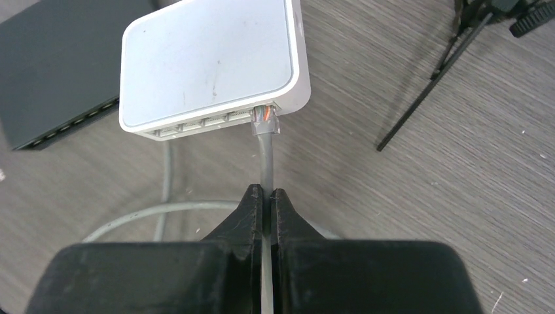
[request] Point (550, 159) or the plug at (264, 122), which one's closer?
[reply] The plug at (264, 122).
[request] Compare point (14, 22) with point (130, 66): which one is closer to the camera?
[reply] Point (130, 66).
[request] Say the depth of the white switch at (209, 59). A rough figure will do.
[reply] 0.13m.
